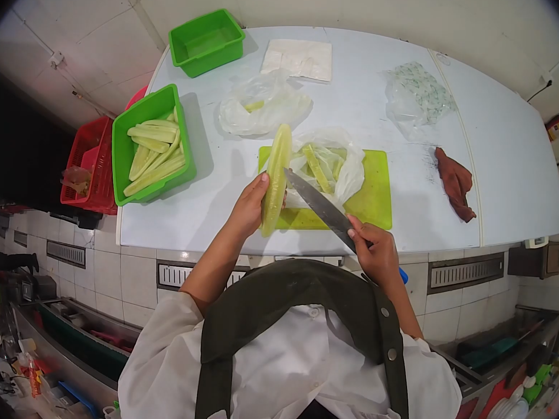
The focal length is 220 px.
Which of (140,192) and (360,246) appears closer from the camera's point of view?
(360,246)

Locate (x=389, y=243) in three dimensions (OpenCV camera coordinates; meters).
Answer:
(0.168, 0.052, 0.308)

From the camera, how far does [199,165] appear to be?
1.793 ft

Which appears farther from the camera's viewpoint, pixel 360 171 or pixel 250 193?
pixel 360 171

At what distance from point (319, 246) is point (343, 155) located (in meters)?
0.230

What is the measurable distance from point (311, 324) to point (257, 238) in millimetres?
322

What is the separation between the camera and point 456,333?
1.238 meters

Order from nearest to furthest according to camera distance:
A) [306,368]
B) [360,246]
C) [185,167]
[306,368] < [360,246] < [185,167]

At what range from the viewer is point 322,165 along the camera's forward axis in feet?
1.682

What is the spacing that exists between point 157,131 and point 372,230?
59.2 centimetres

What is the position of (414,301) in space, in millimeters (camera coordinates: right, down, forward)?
(979, 666, 1302)

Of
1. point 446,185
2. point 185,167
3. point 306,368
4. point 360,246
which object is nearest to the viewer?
point 306,368

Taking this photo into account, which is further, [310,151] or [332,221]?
[310,151]

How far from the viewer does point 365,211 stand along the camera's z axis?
0.501 meters

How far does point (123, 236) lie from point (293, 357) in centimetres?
60.7

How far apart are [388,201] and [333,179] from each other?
151mm

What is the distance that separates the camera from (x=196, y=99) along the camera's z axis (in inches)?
23.39

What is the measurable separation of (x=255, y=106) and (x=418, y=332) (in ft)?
2.203

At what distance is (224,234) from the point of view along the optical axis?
36.2 centimetres

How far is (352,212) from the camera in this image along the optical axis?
503 millimetres

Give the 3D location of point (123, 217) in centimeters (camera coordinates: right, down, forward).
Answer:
(-47.0, 2.3, 54.9)

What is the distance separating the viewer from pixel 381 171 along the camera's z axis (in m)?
0.513

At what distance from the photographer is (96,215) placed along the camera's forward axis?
1.496 m
